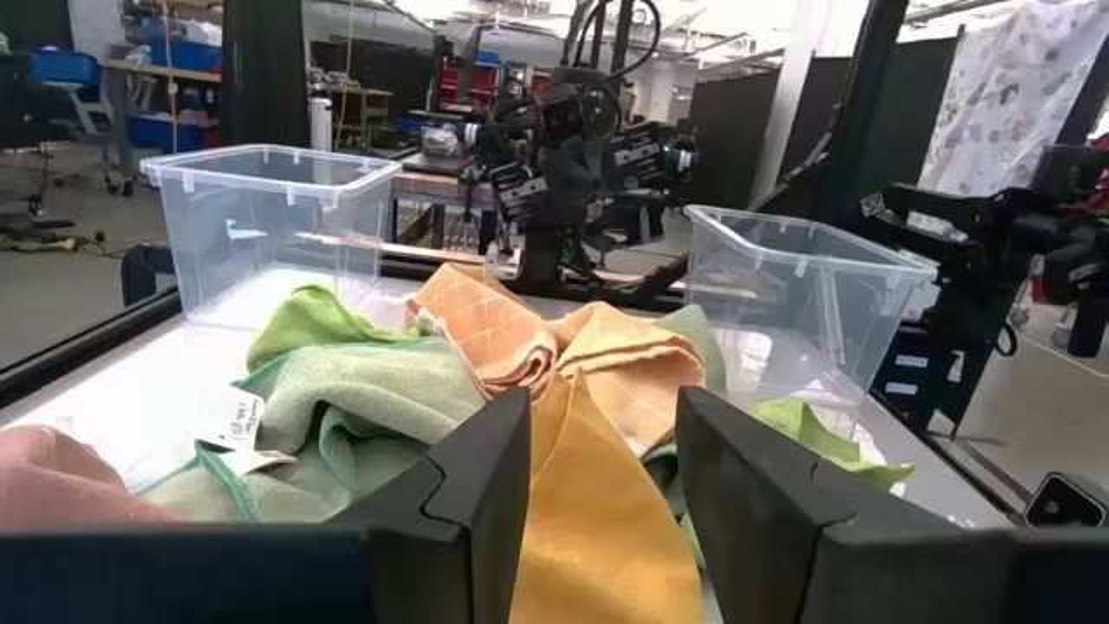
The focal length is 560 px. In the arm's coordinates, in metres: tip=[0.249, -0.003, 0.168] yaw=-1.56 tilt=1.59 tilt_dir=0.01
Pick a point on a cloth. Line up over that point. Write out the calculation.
Cloth: at (63, 493)
Going straight down, the gripper lands: below the image
Error right in the image: about -0.222 m
Error up in the image: about 0.114 m
Image right, in the arm's axes = (cos(yaw), sin(yaw)) = (cos(-1.56), sin(-1.56)) = (0.011, -1.000)
Image up, in the arm's axes = (-sin(yaw), cos(yaw)) = (1.000, 0.011)
Move = error right * image right + error up * image up = -0.222 * (0.011, -1.000) + 0.114 * (1.000, 0.011) = (0.112, 0.223) m
Goal = tip + move = (0.249, -0.003) + (0.112, 0.223) = (0.361, 0.220) m
Distance to move = sqrt(0.112^2 + 0.223^2) = 0.250 m
Lined up before the move (within 0.02 m)? 0.250 >= 0.02, so no
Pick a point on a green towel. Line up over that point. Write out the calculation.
Green towel: at (314, 321)
Going straight down, the gripper lands: below the image
Error right in the image: about -0.187 m
Error up in the image: about 0.308 m
Image right, in the arm's axes = (cos(yaw), sin(yaw)) = (cos(-1.56), sin(-1.56)) = (0.011, -1.000)
Image up, in the arm's axes = (-sin(yaw), cos(yaw)) = (1.000, 0.011)
Move = error right * image right + error up * image up = -0.187 * (0.011, -1.000) + 0.308 * (1.000, 0.011) = (0.306, 0.190) m
Goal = tip + move = (0.249, -0.003) + (0.306, 0.190) = (0.555, 0.187) m
Distance to move = sqrt(0.306^2 + 0.190^2) = 0.360 m
Lined up before the move (within 0.02 m)? 0.360 >= 0.02, so no
